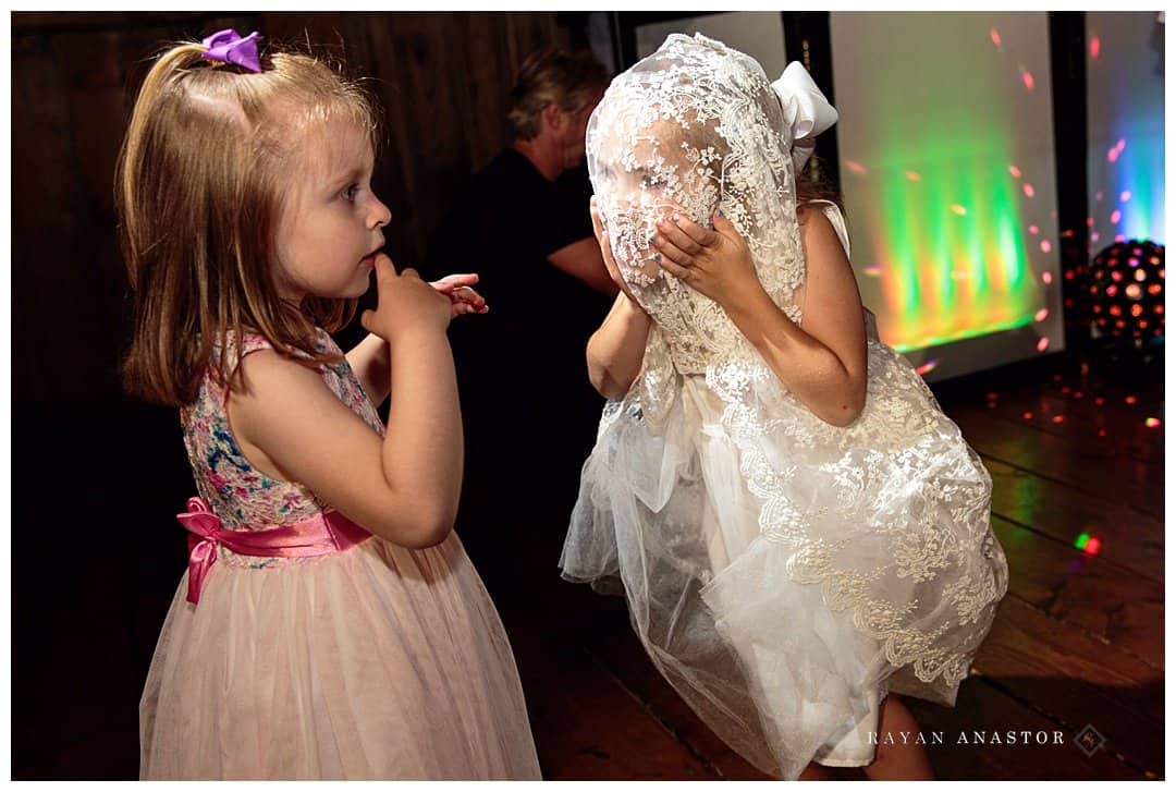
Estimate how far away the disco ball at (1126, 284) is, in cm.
369.3
